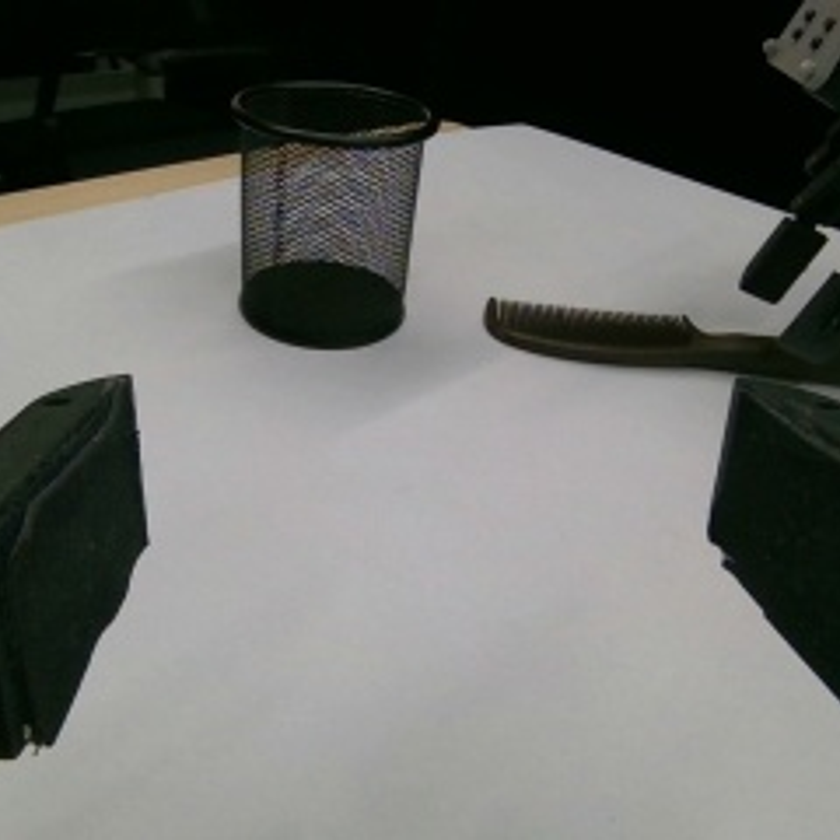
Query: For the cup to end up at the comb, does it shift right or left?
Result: right
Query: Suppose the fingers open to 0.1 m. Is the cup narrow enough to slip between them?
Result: yes
